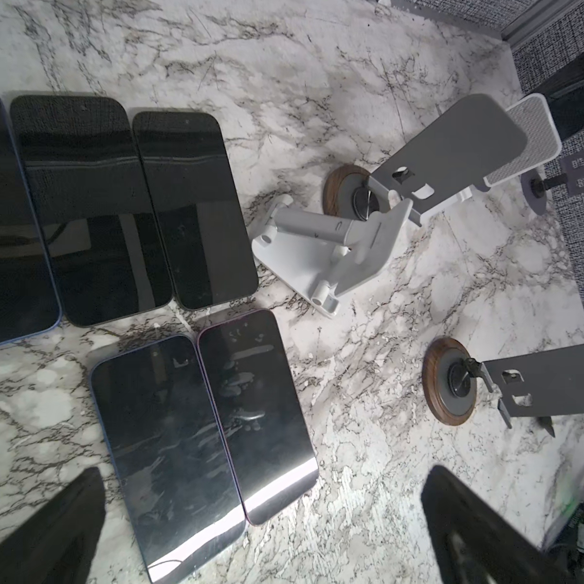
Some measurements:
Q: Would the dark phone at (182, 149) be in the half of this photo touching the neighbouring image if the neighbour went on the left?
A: yes
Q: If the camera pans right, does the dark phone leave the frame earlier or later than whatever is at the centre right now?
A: earlier
